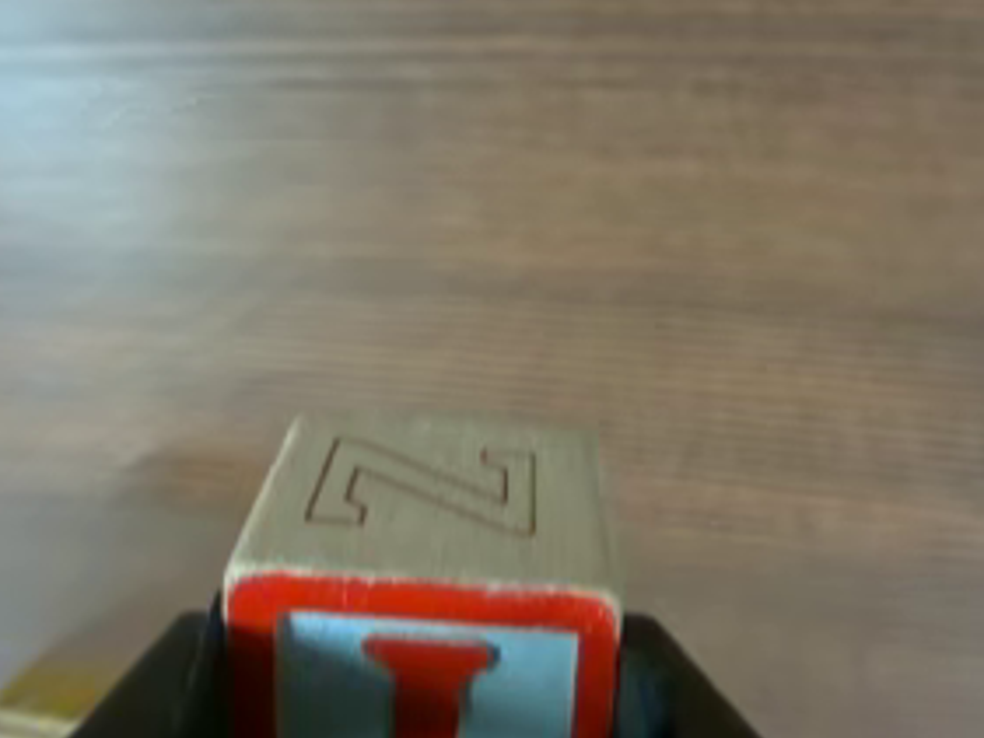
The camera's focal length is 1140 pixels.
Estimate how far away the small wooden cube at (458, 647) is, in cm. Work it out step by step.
True size ~ 2.9 cm
Endpoints: (229, 647), (614, 647)
Size in the image = 614 - 229 = 385 px
Distance from the camera = focal length * true size / size in the image = 1140 * 2.9 / 385 = 8.6 cm
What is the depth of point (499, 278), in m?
0.26
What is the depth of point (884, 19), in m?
0.24
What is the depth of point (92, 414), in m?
0.29
